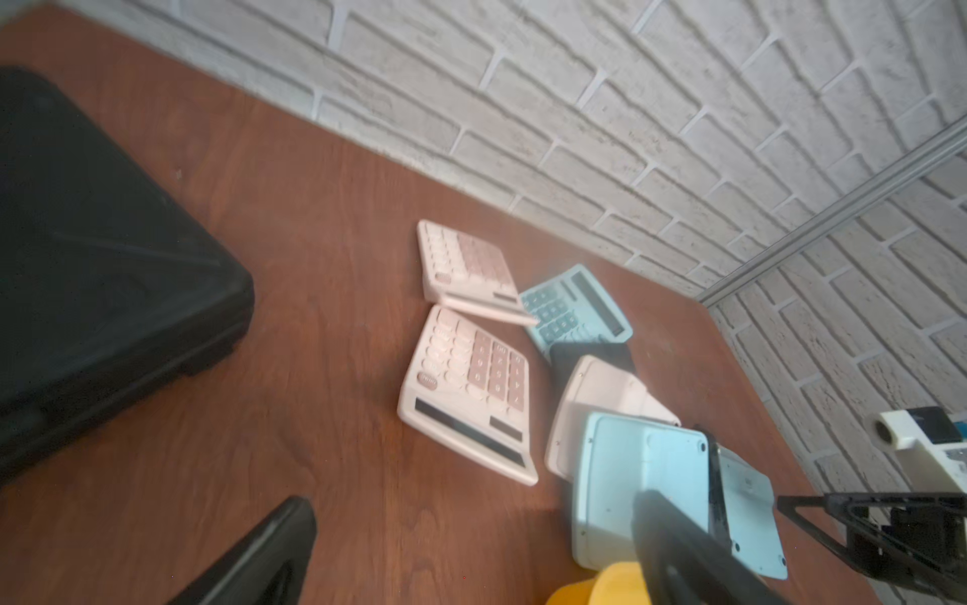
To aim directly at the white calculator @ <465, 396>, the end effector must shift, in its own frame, down.
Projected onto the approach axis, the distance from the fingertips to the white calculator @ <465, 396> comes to 0.16 metres.
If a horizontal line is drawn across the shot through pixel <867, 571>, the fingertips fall above it.
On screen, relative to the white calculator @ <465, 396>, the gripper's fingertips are lower.
